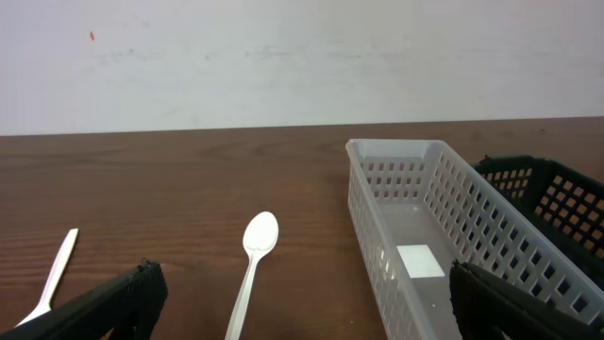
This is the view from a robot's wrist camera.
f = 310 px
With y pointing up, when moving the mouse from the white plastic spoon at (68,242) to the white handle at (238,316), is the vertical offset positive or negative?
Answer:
Negative
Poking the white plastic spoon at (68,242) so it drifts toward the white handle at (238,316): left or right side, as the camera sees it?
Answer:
Left
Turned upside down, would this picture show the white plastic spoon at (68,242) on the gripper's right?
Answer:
Yes
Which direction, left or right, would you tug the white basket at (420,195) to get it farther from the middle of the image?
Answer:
Right
